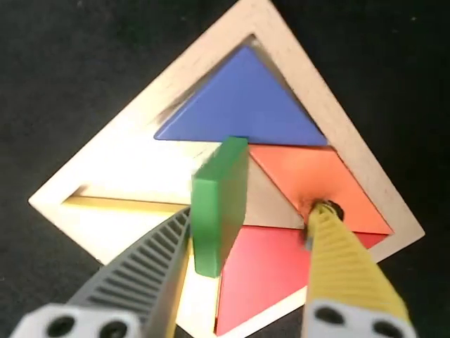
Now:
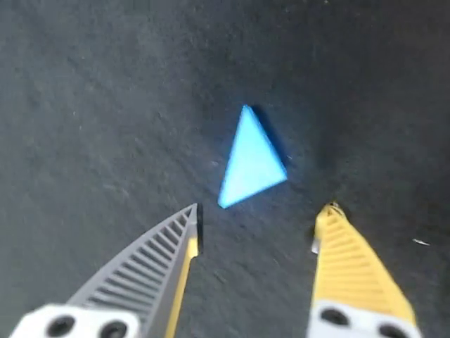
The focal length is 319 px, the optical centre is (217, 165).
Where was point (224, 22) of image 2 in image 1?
out of view
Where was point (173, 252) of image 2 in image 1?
on the gripper
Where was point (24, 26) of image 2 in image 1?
out of view
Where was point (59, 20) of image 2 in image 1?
out of view
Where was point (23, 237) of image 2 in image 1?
out of view
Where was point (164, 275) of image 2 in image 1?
on the gripper
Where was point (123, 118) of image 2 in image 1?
out of view
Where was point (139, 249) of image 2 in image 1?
on the gripper
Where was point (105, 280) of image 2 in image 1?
on the gripper
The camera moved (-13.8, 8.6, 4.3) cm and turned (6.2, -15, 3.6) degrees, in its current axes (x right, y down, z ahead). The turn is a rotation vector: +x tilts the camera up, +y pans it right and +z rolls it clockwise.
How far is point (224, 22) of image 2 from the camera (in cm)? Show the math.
Match in image 1: out of view, so can't triangulate
Depth ≈ 13.5 cm
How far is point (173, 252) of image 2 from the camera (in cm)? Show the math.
Match in image 1: it moves with the camera, so can't triangulate
Depth ≈ 9.9 cm
